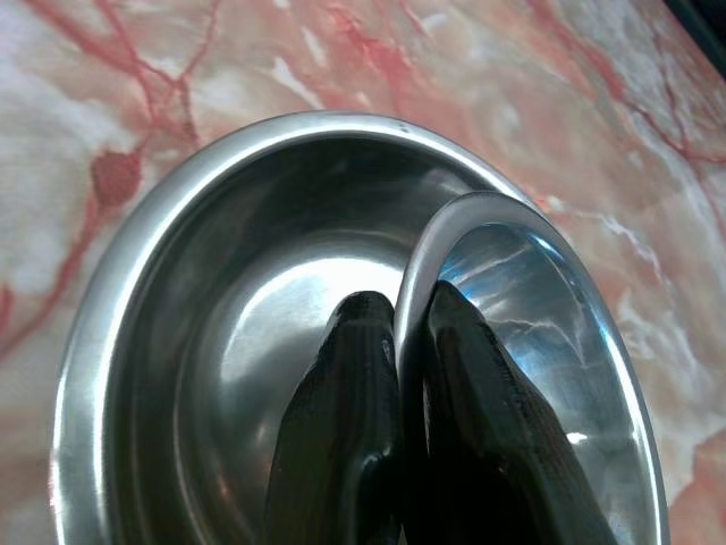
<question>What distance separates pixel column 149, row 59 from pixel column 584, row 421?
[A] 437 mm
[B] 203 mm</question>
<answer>[B]</answer>
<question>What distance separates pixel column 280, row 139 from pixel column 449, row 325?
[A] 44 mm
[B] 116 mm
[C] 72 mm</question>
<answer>[C]</answer>
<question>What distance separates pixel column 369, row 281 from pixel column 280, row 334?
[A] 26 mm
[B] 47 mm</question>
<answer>[B]</answer>
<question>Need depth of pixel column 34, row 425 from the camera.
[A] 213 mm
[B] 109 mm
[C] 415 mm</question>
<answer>[B]</answer>
